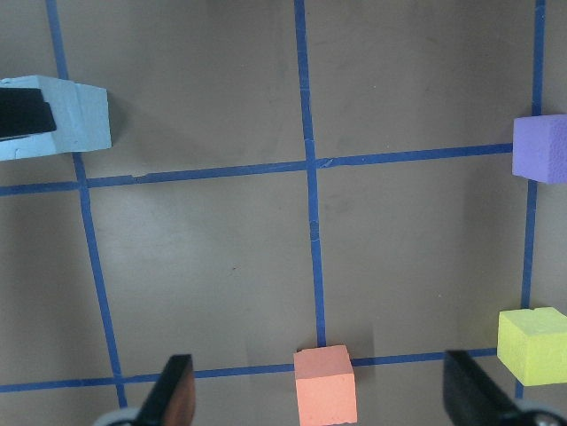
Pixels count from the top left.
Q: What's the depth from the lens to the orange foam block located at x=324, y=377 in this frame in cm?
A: 42.0 centimetres
